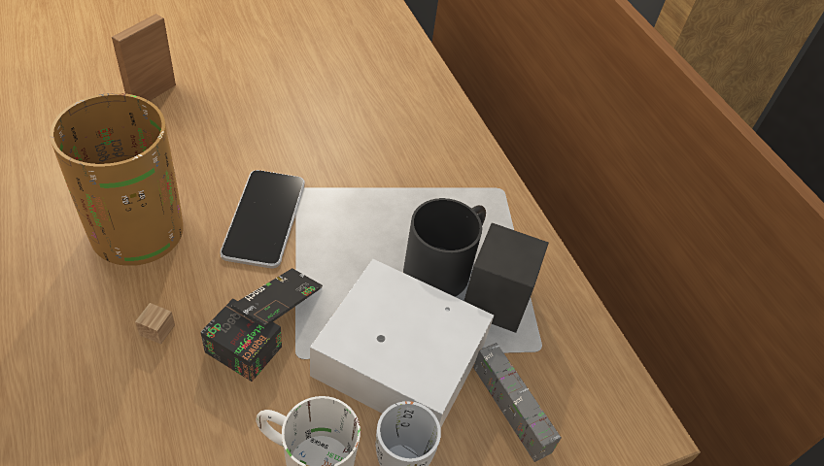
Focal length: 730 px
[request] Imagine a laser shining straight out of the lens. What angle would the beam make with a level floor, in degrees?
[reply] 49
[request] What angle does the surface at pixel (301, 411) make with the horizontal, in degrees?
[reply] 87
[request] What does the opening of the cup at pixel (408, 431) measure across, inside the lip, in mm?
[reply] 55
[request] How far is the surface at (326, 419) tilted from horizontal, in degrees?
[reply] 88
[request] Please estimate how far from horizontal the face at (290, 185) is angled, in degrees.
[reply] 0
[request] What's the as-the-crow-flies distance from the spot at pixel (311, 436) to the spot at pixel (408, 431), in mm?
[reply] 100
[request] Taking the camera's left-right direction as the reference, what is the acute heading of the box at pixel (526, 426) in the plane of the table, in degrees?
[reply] 62
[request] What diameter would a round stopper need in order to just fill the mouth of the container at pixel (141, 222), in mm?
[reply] 108
